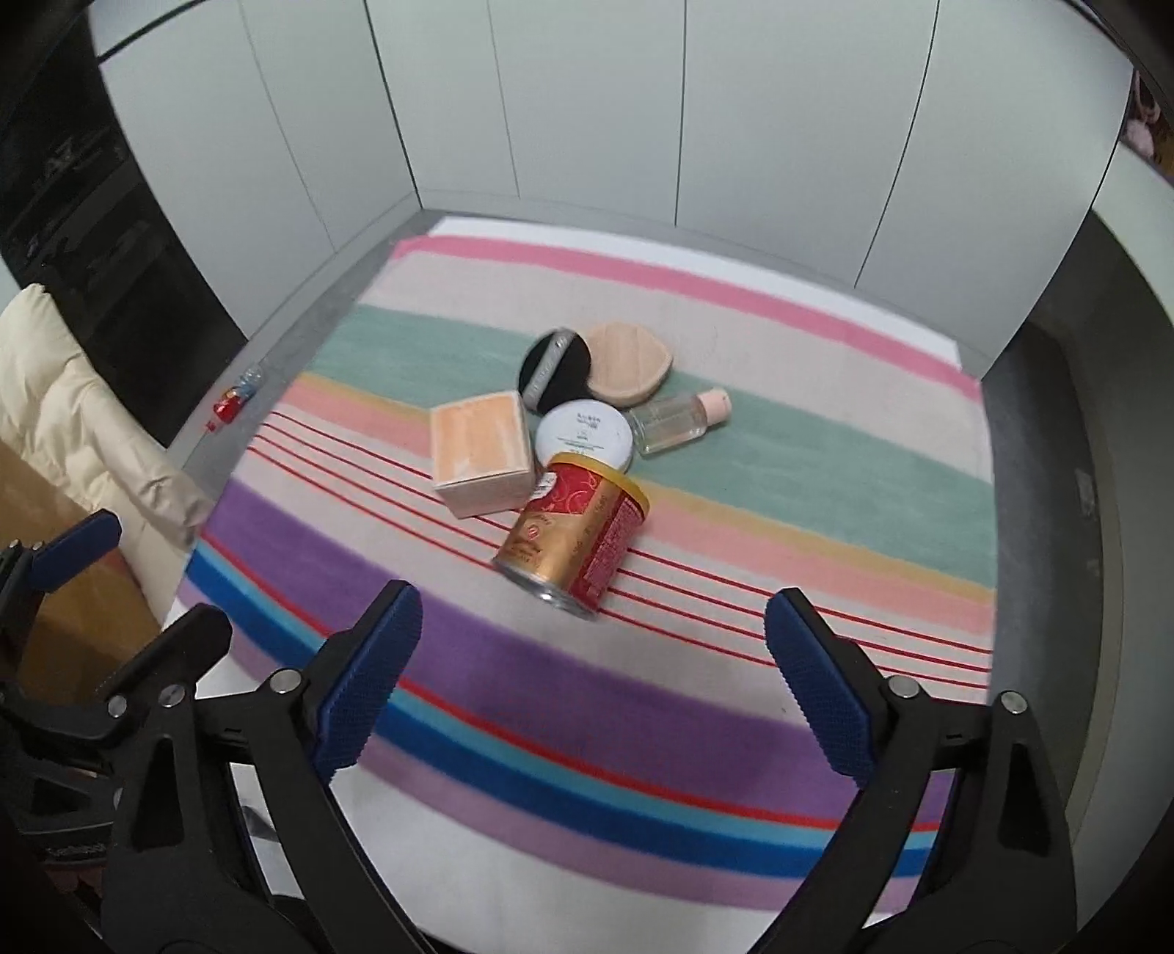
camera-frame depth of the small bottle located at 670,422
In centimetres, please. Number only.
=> 26.4
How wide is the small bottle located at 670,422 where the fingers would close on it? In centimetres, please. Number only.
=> 2.7
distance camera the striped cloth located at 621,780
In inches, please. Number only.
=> 7.1
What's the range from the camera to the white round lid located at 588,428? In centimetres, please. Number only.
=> 26.0
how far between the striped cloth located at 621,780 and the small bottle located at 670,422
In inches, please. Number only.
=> 7.9
